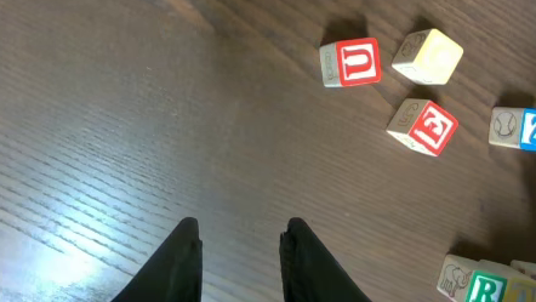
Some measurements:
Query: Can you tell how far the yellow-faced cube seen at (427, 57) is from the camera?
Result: The camera is 27.2 cm from the yellow-faced cube seen at (427, 57).
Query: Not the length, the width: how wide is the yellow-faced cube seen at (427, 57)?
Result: Looks like 4.0 cm.
